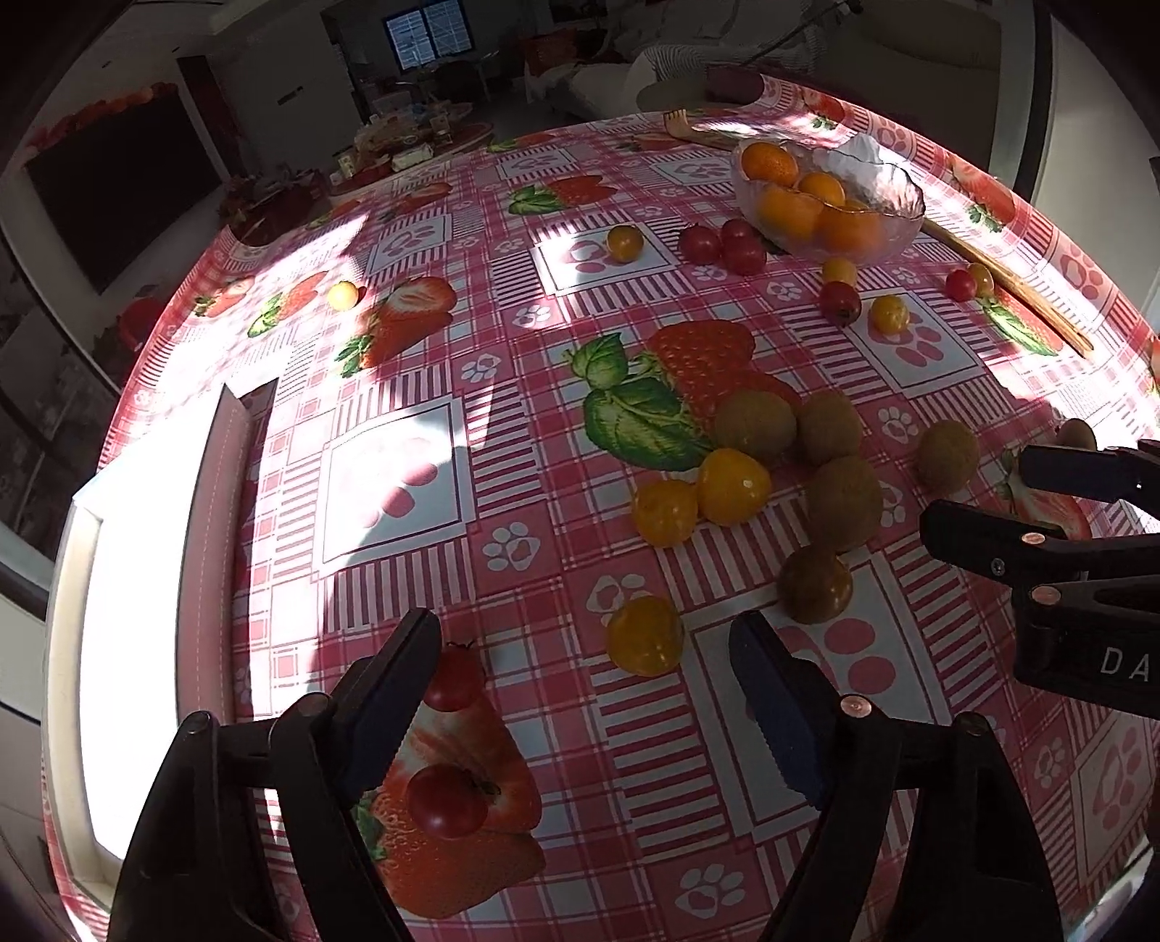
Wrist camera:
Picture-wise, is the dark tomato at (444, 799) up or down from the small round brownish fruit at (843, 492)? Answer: down
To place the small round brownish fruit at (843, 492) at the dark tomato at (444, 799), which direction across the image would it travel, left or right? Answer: left
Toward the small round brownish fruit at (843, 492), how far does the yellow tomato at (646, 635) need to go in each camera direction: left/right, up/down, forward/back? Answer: 6.0 centimeters right; 3.6 centimeters up; 0.6 centimeters forward
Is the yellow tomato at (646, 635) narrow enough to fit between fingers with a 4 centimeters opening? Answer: yes
